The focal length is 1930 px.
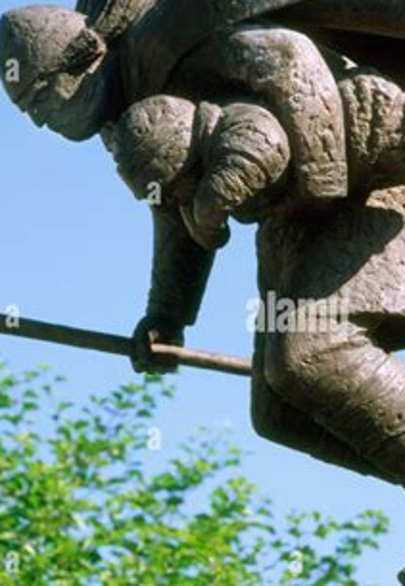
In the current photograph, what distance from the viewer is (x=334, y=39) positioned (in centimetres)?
512

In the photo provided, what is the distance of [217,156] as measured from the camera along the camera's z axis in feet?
15.6

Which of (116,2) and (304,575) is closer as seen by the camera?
(116,2)

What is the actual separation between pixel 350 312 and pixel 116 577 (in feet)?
24.4

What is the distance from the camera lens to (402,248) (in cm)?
505

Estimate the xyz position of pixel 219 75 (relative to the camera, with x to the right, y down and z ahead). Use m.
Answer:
(0.04, -0.56, 4.97)

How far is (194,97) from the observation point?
16.6 feet

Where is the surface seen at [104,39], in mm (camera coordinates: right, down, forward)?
(-263, -684, 5262)

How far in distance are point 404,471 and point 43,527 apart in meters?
7.64

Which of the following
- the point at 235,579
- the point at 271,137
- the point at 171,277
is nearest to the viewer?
the point at 271,137

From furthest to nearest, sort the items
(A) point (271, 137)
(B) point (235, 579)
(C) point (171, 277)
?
(B) point (235, 579)
(C) point (171, 277)
(A) point (271, 137)

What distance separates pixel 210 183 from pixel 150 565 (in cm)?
768

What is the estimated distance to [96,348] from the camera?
5.54 metres

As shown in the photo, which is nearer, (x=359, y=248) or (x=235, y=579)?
(x=359, y=248)

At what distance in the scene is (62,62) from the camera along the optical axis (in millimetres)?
5190

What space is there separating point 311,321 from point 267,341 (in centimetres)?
14

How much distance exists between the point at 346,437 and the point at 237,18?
3.63 feet

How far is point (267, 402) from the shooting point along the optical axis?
5.31m

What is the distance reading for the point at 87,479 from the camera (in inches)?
506

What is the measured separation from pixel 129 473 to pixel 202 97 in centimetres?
805

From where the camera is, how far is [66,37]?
520cm

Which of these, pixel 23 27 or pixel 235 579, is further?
pixel 235 579

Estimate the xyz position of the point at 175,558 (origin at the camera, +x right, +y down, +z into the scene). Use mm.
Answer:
(-172, 1684, 12253)
